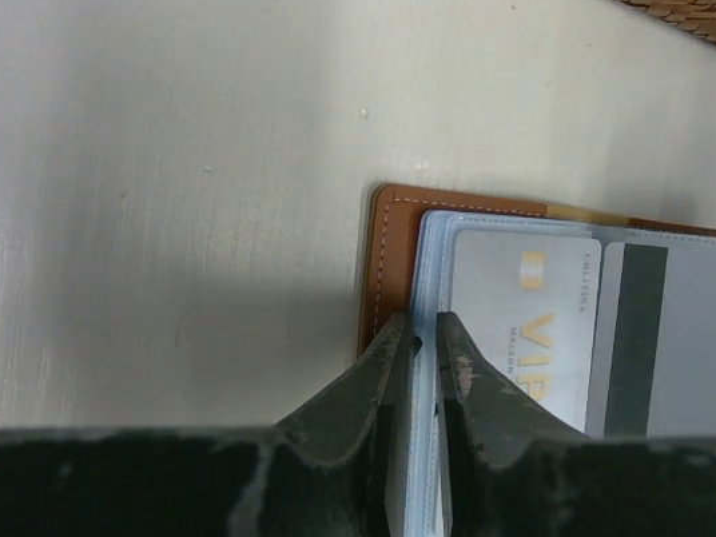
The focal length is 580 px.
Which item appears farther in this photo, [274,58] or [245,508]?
[274,58]

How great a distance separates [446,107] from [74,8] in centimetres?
8.7

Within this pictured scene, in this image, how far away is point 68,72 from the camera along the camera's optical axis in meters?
0.112

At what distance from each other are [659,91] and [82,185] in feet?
0.617

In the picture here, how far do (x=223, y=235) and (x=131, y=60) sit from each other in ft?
0.126

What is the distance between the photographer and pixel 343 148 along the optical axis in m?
0.140

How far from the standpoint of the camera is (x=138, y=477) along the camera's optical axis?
3.4 centimetres

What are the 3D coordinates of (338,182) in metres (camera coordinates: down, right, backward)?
(-0.021, -0.004, -0.141)

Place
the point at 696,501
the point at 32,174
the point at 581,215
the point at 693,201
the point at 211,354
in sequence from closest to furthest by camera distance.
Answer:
the point at 696,501 < the point at 32,174 < the point at 211,354 < the point at 581,215 < the point at 693,201

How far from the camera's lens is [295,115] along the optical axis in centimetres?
13.3

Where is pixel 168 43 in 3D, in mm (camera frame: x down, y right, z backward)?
(-45, -37, -119)

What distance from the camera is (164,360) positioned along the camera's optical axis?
0.127 m

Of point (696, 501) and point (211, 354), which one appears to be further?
point (211, 354)

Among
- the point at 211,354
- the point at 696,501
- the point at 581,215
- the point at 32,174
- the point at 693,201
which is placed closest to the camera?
the point at 696,501

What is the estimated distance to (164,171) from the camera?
0.122m

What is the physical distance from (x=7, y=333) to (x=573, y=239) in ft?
0.463

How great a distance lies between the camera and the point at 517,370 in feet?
0.534

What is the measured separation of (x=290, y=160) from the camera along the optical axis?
13.4 centimetres

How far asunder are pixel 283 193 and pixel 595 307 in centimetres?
10.4

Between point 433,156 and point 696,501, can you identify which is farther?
point 433,156

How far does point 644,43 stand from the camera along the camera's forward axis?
19.0 centimetres

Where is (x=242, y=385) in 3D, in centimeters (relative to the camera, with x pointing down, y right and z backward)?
(2.6, -2.6, -13.6)

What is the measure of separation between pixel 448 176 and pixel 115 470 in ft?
0.435
